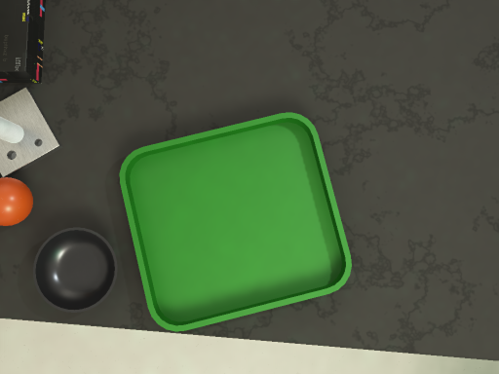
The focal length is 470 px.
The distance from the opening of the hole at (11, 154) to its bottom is 0.4 inches.
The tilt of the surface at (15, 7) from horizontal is 0 deg.
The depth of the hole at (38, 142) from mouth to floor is 0.4 inches.
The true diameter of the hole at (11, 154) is 0.5 inches.
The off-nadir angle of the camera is 6 deg.
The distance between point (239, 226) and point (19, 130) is 11.4 inches.
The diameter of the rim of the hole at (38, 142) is 0.4 inches.
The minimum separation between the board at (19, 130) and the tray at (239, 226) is 3.3 inches.
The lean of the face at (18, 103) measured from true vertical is 90 deg.
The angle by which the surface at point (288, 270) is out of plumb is 90 deg.
